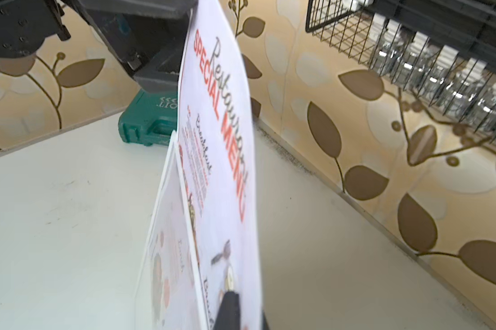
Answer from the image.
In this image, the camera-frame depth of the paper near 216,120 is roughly 12 cm.
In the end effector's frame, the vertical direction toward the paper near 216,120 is up.
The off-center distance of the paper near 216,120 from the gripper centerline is 1 cm left.
